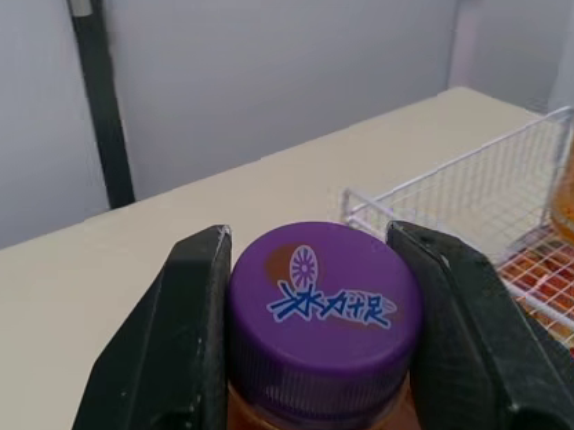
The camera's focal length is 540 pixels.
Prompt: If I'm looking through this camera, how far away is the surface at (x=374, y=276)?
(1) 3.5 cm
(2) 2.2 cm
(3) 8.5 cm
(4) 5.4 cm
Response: (3) 8.5 cm

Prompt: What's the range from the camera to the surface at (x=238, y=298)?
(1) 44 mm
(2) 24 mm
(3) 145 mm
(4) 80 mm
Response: (4) 80 mm

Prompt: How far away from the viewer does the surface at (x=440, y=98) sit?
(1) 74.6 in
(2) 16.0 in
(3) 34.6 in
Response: (3) 34.6 in

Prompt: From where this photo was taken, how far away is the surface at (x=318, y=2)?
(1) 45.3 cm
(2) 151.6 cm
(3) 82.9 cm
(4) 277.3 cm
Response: (3) 82.9 cm

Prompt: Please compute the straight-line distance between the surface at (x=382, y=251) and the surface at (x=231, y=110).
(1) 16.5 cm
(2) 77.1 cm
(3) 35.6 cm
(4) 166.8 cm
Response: (2) 77.1 cm

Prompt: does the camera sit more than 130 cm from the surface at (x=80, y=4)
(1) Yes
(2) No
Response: (2) No

